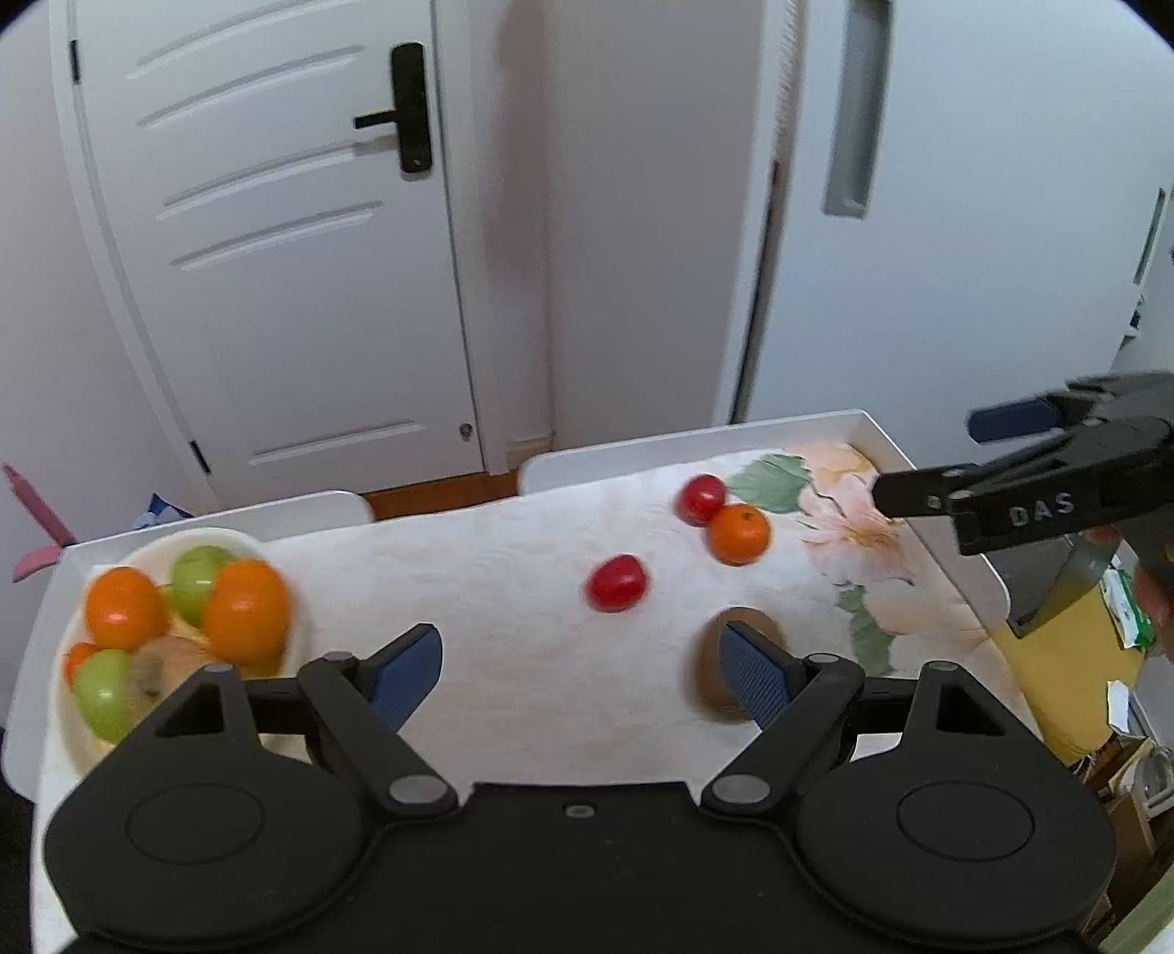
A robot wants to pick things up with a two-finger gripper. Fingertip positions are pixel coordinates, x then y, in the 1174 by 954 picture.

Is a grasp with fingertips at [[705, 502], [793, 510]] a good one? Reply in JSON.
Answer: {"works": false, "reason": "misses"}

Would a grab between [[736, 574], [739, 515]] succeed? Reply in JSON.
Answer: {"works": true}

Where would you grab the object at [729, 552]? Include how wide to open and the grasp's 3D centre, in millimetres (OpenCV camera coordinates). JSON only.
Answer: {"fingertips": [[690, 538], [784, 545]], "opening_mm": 63, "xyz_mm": [100, 23, 340]}

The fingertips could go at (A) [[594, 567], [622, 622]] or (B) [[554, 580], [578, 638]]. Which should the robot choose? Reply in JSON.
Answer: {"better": "A", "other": "misses"}

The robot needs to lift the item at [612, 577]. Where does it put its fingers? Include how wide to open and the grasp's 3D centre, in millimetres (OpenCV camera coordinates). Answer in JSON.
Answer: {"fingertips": [[572, 595], [660, 589]], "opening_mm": 51, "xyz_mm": [21, 50, 316]}

